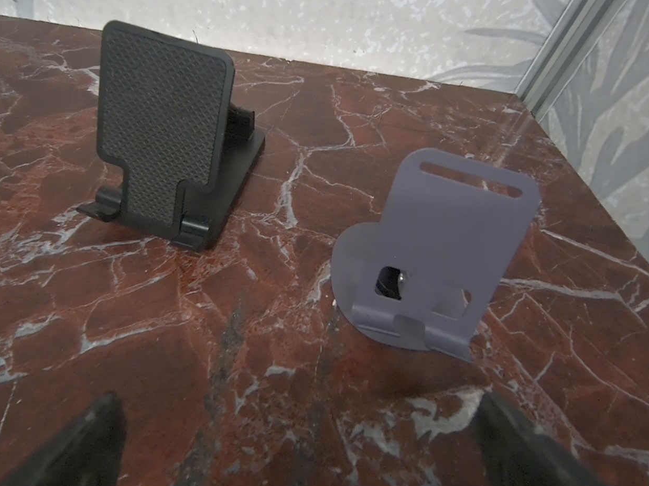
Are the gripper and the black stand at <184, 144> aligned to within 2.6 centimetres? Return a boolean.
false
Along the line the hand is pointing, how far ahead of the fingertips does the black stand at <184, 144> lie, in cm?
11.7 centimetres
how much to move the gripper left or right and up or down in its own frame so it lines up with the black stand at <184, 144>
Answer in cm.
left 5.5 centimetres and up 3.2 centimetres
